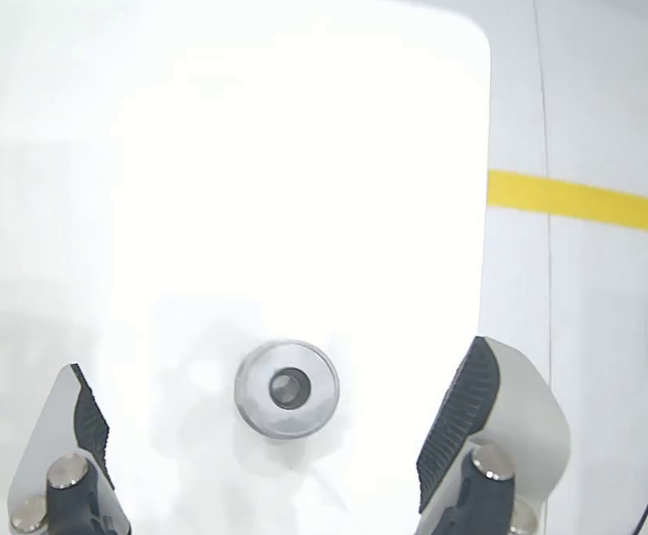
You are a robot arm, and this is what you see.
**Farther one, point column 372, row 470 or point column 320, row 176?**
point column 320, row 176

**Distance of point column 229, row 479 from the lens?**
20.9 centimeters

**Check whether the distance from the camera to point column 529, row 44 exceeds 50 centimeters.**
yes

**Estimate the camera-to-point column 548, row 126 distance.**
108.2 centimeters

